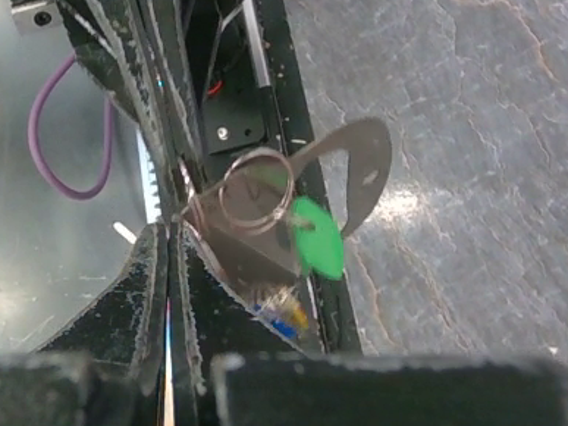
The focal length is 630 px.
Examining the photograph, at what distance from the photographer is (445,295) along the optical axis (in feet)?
1.60

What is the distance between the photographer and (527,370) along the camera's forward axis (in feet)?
0.12

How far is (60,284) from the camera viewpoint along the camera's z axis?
54.6 cm

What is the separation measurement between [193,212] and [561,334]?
1.247ft

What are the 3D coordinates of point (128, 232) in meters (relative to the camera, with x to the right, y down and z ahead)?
(-0.138, 0.018, 0.545)

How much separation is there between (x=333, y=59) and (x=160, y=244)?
44.5cm

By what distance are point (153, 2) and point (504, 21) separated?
43.5cm

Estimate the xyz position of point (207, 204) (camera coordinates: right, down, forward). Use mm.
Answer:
(-21, -2, 166)

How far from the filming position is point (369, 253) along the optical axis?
506 mm

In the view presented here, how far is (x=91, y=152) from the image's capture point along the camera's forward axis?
0.57 m

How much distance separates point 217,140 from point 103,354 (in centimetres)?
47.2

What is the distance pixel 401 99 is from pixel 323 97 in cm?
6.2

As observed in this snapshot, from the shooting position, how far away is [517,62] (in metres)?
0.52

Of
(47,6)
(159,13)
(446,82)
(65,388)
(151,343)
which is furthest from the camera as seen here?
(446,82)

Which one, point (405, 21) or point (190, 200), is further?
point (405, 21)

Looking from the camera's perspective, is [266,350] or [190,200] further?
[190,200]

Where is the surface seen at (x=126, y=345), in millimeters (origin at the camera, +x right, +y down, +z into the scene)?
(-20, 17, 81)

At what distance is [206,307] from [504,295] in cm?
42.1

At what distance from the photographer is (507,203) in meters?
0.49

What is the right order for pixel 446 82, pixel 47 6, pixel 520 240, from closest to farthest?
pixel 47 6
pixel 520 240
pixel 446 82

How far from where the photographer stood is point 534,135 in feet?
1.65

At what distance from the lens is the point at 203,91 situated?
18.6 centimetres

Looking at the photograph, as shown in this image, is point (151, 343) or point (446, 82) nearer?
point (151, 343)
